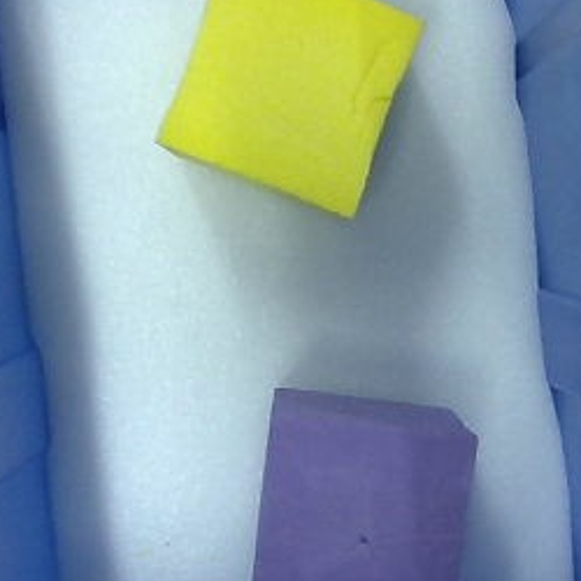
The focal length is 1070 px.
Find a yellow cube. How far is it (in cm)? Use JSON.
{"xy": [298, 63], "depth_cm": 29.8}
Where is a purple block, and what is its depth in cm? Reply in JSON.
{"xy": [366, 498], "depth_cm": 30.1}
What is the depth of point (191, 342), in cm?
35.8
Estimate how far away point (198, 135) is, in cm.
29.6
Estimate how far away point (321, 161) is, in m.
0.30
